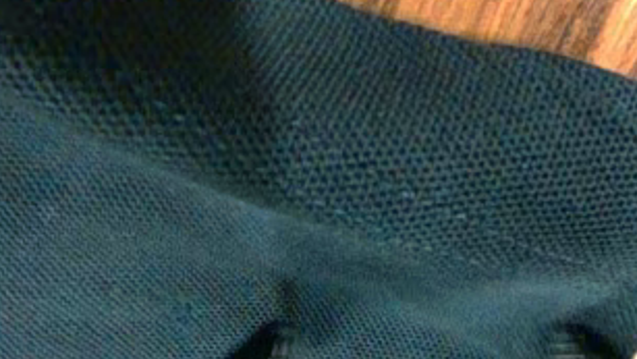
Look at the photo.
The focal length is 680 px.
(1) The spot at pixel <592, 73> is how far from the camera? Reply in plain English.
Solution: I'd estimate 0.074 m.
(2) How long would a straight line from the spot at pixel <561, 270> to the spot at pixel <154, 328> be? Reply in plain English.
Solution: Around 0.062 m.
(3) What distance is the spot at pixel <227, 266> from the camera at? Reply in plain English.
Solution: It's 0.101 m away.
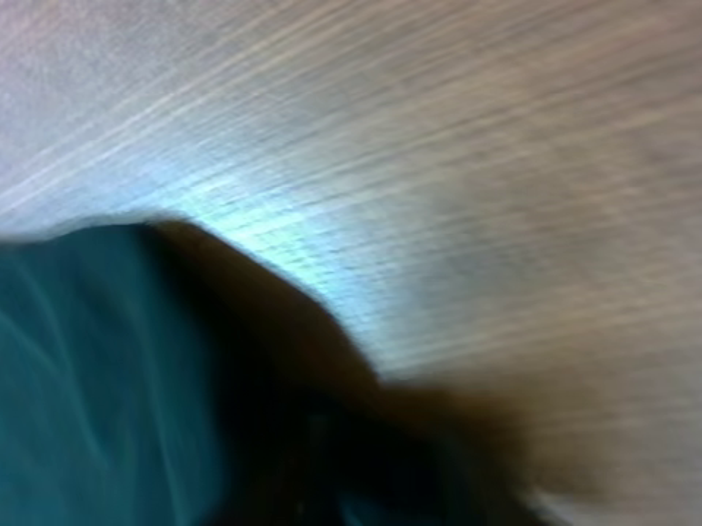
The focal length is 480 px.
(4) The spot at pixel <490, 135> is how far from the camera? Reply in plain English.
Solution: I'd estimate 0.088 m.
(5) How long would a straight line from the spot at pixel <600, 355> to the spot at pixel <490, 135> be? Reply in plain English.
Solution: Around 0.046 m.
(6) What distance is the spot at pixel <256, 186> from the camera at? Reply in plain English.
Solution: It's 0.115 m away.
